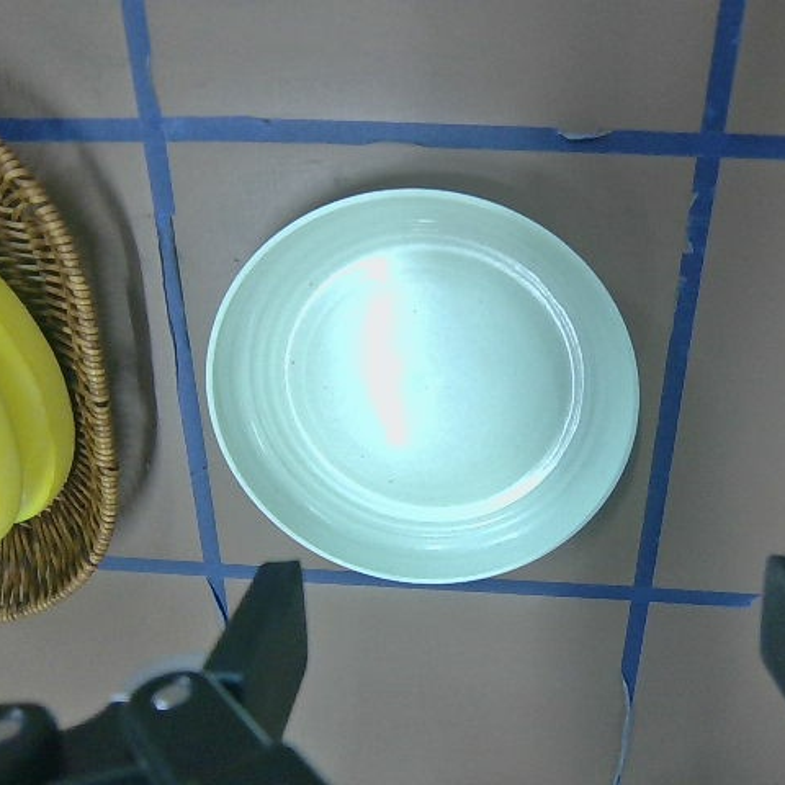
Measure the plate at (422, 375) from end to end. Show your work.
Real span ≈ 19.5 cm
Opposite edges: (206, 386), (636, 386)
Apparent span = 636 − 206 = 430 px
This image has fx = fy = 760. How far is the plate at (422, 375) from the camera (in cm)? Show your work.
Depth = focal length × real span / apparent span = 760 × 19.5 / 430 = 34.5 cm
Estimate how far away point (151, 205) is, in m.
0.342
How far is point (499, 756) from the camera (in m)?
0.477
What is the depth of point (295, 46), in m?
0.311
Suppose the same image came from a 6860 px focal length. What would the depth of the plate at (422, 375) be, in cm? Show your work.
Depth = focal length × real span / apparent span = 6860 × 19.5 / 430 = 311.1 cm
